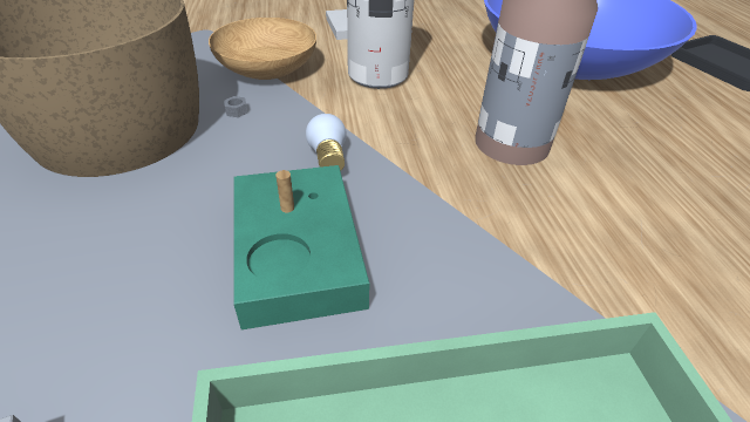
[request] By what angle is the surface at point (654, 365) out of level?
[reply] Around 90°.
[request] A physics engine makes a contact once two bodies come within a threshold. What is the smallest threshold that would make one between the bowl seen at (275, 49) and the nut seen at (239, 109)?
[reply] Around 26 mm.
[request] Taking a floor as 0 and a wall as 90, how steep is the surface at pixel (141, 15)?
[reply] Around 88°.
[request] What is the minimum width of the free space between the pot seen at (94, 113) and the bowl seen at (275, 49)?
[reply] Around 29 mm.
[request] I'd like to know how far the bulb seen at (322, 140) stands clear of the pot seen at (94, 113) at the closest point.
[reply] Around 80 mm.
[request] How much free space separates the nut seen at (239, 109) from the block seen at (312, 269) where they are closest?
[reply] Around 99 mm.
